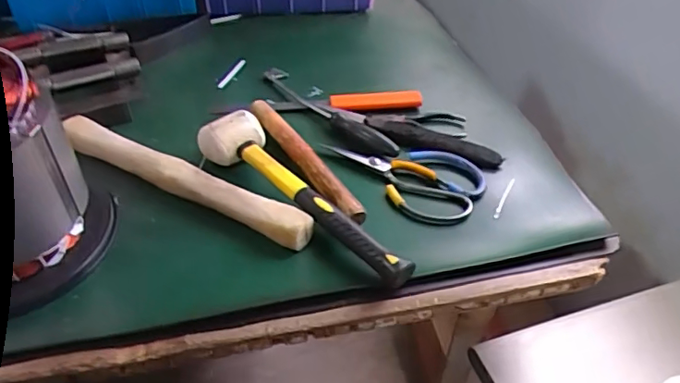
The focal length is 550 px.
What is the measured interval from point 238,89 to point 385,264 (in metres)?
0.395

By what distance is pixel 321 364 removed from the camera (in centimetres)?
135.8

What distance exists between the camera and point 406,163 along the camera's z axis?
64.0cm

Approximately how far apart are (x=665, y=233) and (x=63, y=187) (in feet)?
3.370

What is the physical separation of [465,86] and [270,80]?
29.2 cm

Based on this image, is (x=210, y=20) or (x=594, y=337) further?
(x=210, y=20)

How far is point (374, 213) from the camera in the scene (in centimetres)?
60.1

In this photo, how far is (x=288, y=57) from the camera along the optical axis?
975mm

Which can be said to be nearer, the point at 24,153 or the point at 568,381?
the point at 24,153

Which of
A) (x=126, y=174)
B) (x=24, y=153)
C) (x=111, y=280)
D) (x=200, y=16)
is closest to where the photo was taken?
(x=24, y=153)

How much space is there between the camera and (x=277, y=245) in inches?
21.22

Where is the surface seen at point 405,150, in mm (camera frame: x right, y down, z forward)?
(78, -49, 657)

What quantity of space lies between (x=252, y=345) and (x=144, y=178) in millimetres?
238

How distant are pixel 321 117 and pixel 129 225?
0.907ft

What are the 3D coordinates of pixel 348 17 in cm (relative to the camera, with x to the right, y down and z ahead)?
(1.6, -31.0, 97.4)

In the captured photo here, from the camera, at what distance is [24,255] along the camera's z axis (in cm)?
48.0

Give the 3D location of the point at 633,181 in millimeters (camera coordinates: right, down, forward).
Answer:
(587, -19, 1097)

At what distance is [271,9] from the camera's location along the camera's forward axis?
95.7 cm

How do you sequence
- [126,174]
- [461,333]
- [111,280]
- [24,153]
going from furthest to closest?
[461,333] > [126,174] > [111,280] > [24,153]

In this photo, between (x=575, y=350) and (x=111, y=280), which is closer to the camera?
(x=111, y=280)

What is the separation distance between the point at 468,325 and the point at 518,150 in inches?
9.43

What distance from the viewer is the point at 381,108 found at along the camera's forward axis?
2.398ft

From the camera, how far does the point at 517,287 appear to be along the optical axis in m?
0.523
